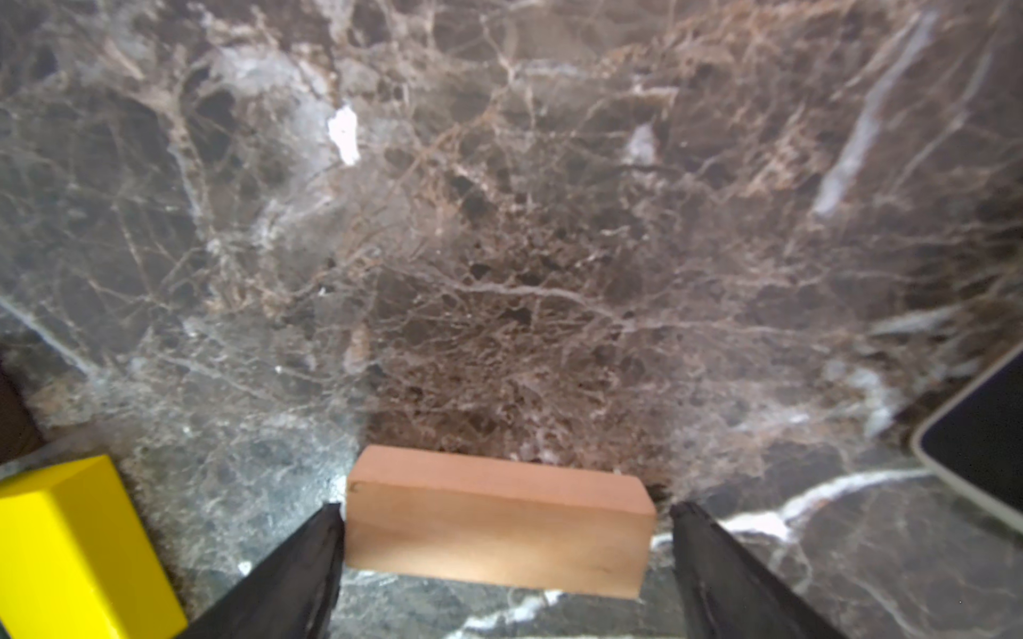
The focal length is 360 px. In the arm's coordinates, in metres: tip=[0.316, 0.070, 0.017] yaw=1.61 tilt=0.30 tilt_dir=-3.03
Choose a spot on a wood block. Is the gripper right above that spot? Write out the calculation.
Wood block: pixel (445, 515)
Where the gripper would land: (510, 525)
Offset right in the picture ≈ -0.016 m
Offset up in the picture ≈ 0.010 m
Picture right, in the arm's axes = (cos(yaw), sin(yaw)) = (cos(1.61), sin(1.61)) = (-0.039, 0.999)
Picture up, in the arm's axes = (-sin(yaw), cos(yaw)) = (-0.999, -0.039)
Move = offset right × picture right + offset up × picture up = -0.016 × (-0.039, 0.999) + 0.010 × (-0.999, -0.039) = (-0.009, -0.016) m
Goal = tip + move = (0.316, 0.070) + (-0.009, -0.016) = (0.307, 0.054) m
Length of the move = √((-0.009)² + (-0.016)²) = 0.018 m
Lined up (within 0.02 m)? 0.018 < 0.02, so yes
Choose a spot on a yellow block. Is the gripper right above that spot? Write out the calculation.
Yellow block: pixel (83, 580)
Where the gripper would land: (510, 525)
Offset right in the picture ≈ -0.106 m
Offset up in the picture ≈ -0.010 m
Picture right, in the arm's axes = (cos(yaw), sin(yaw)) = (cos(1.61), sin(1.61)) = (-0.039, 0.999)
Picture up, in the arm's axes = (-sin(yaw), cos(yaw)) = (-0.999, -0.039)
Move = offset right × picture right + offset up × picture up = -0.106 × (-0.039, 0.999) + (-0.010) × (-0.999, -0.039) = (0.014, -0.106) m
Goal = tip + move = (0.316, 0.070) + (0.014, -0.106) = (0.330, -0.036) m
Length of the move = √(0.014² + (-0.106)²) = 0.107 m
Lined up (within 0.02 m)? 0.107 ≥ 0.02, so no
